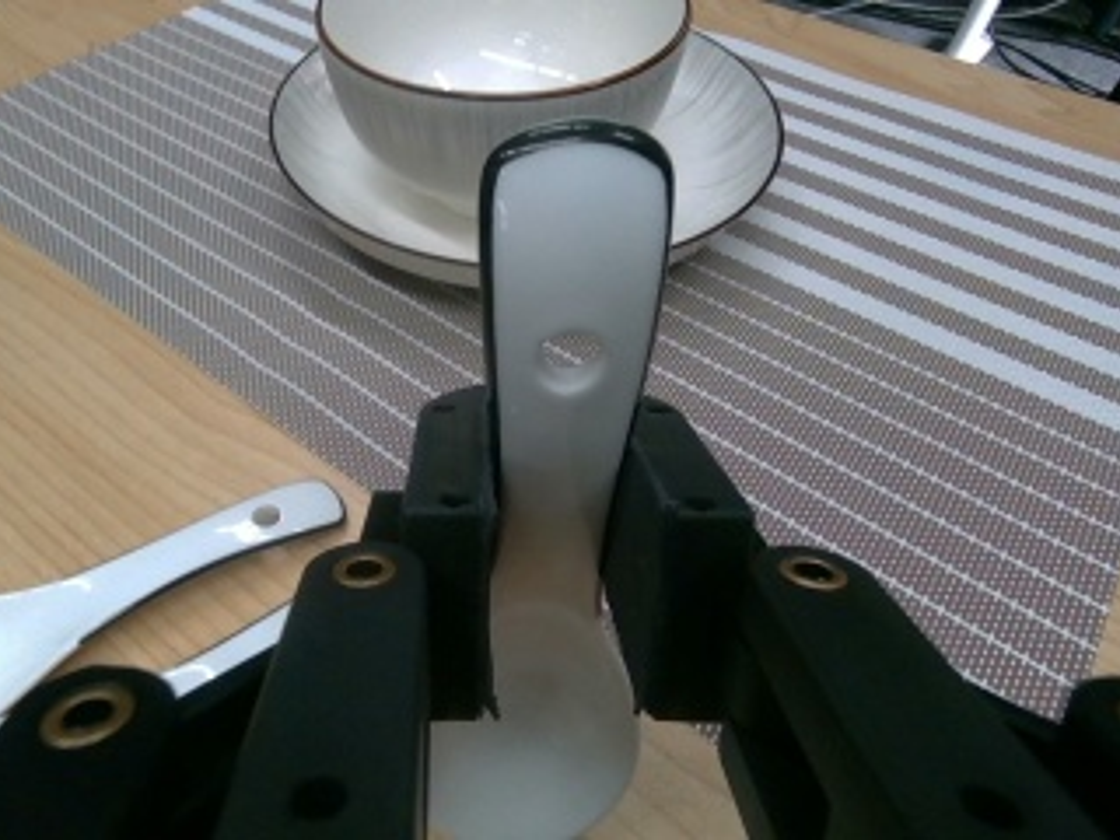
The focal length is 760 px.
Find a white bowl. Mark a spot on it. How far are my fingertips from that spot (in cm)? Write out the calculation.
Where the fingertips would meet: pixel (527, 463), depth ≈ 11.2 cm
White bowl: pixel (414, 61), depth ≈ 26.6 cm
Ahead = object depth - fingertip depth = 26.6 - 11.2 = 15.4 cm
Right of the fingertips ≈ -2.7 cm
Down from the fingertips ≈ -13.2 cm
Straight-line distance = √(ahead² + right² + down²) = √(15.4² + (-2.7)² + (-13.2)²) = 20.5 cm
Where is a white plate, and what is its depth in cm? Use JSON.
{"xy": [719, 131], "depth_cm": 28.9}
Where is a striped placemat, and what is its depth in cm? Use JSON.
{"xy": [925, 327], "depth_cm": 24.9}
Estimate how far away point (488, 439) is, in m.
0.092
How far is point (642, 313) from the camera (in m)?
0.081
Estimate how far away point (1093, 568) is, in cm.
19.6
